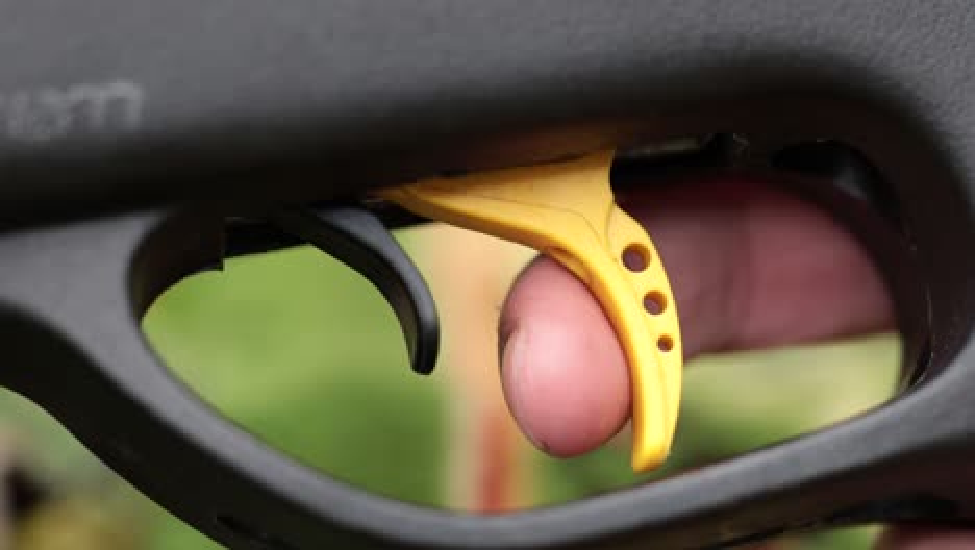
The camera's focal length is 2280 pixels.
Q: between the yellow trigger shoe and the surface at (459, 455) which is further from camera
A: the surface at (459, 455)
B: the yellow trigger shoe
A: A
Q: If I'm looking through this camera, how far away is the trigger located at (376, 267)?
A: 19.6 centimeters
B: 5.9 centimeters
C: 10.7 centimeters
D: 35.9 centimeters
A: A
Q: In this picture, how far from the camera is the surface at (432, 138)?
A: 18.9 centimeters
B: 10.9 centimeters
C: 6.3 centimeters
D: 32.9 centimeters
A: A
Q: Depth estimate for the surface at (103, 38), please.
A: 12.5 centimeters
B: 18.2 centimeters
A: B
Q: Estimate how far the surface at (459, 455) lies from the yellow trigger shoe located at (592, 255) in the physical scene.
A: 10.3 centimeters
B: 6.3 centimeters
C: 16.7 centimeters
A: A
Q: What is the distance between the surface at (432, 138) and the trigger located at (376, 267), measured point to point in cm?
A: 1.4 centimeters.
